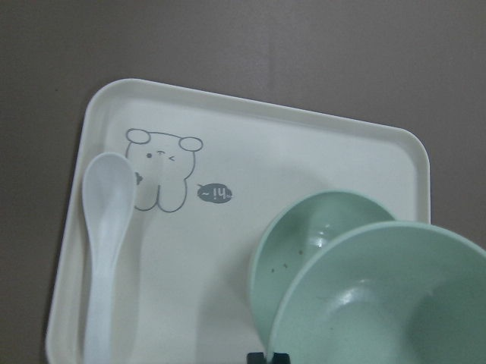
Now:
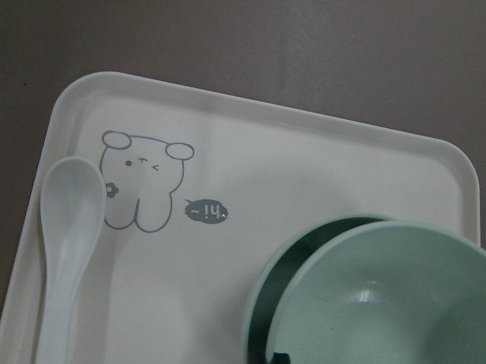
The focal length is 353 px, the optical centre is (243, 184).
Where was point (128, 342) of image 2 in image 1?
[158, 299]
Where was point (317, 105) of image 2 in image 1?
[300, 101]
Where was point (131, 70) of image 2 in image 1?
[146, 76]
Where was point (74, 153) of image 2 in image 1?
[103, 148]
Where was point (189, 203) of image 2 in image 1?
[200, 187]
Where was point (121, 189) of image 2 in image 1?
[145, 177]
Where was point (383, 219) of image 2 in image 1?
[355, 195]
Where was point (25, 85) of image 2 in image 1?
[56, 90]
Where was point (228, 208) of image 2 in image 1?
[232, 190]
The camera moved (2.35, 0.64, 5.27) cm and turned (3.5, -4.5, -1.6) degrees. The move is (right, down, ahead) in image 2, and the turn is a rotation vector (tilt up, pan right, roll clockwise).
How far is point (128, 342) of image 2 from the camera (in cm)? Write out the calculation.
Same point in image 1: (158, 299)
Lens distortion: small
With the camera's turn undone = (158, 299) rotated by (-3.5, 4.5, 1.6) degrees = (182, 319)
Shift in x = 182 - 128 = 54 px
Pixels from centre = 182 - 243 = -61 px
Depth = (focal length * move right - pixels from centre * move ahead) / shift = (353 * 2.35 - (-61) * 5.27) / 54 = (829.55 - (-321.47)) / 54 = 1151.02 / 54 = 21.3 cm
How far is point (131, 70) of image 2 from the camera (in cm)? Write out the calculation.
Same point in image 1: (146, 76)
Lens distortion: small
With the camera's turn undone = (146, 76) rotated by (-3.5, 4.5, 1.6) degrees = (179, 99)
Shift in x = 179 - 131 = 48 px
Pixels from centre = 179 - 243 = -64 px
Depth = (focal length * move right - pixels from centre * move ahead) / shift = (353 * 2.35 - (-64) * 5.27) / 48 = (829.55 - (-337.28)) / 48 = 1166.83 / 48 = 24.3 cm
